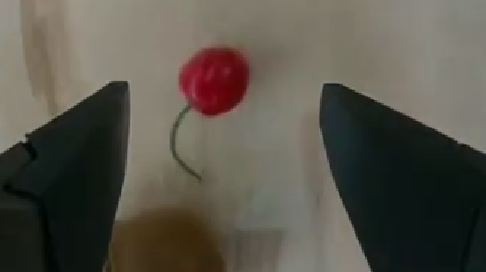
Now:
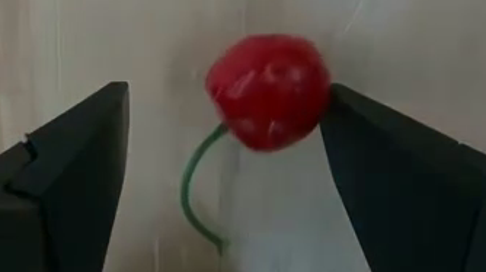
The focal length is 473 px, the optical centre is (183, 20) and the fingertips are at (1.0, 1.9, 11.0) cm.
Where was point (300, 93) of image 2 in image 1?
[232, 84]
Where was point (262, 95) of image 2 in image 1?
[210, 86]
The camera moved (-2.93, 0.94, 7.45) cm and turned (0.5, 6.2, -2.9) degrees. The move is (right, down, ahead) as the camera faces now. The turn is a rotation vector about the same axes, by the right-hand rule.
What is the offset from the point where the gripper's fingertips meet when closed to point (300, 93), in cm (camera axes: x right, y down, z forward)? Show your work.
Match in image 1: (232, 84)
Lens distortion: small
With the camera's turn undone = (232, 84) rotated by (-0.5, -6.2, 2.9) degrees = (177, 89)
Shift in x = 177 - 300 = -123 px
Pixels from centre = 177 - 183 = -6 px
Depth = (focal length * move right - pixels from centre * move ahead) / shift = (473 * (-2.93) - (-6) * 7.45) / (-123) = (-1385.89 - (-44.7)) / (-123) = -1341.19 / (-123) = 10.9 cm
Right of the camera = (x - centre x) * depth / focal length = (300 - 183) * 10.9 / 473 = 2.7 cm
Down from the camera = (y - centre y) * depth / focal length = (93 - 20) * 10.9 / 473 = 1.7 cm
From the fingertips = (right, down, depth) - fingertips = (2.7, 1.7, 10.9) - (1.0, 1.9, 11.0) = (1.7, -0.2, -0.1) cm
Between the fingers? yes
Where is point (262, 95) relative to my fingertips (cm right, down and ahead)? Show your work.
Match in image 1: (210, 86)
Lens distortion: small
With the camera's turn undone = (210, 86) rotated by (-0.5, -6.2, 2.9) degrees = (155, 90)
Shift in x = 155 - 262 = -107 px
Pixels from centre = 155 - 183 = -28 px
Depth = (focal length * move right - pixels from centre * move ahead) / shift = (473 * (-2.93) - (-28) * 7.45) / (-107) = (-1385.89 - (-208.6)) / (-107) = -1177.29 / (-107) = 11.0 cm
Right of the camera = (x - centre x) * depth / focal length = (262 - 183) * 11.0 / 473 = 1.8 cm
Down from the camera = (y - centre y) * depth / focal length = (95 - 20) * 11.0 / 473 = 1.7 cm
From the fingertips = (right, down, depth) - fingertips = (1.8, 1.7, 11.0) - (1.0, 1.9, 11.0) = (0.8, -0.2, 0.0) cm
Between the fingers? yes
